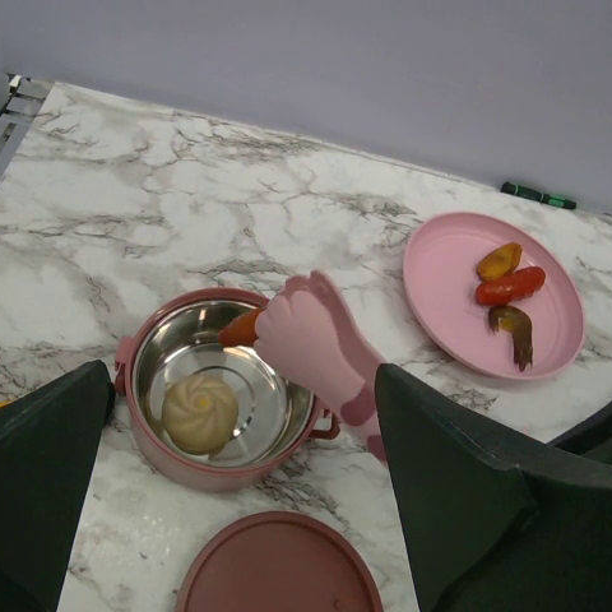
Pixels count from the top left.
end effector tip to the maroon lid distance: 27 cm
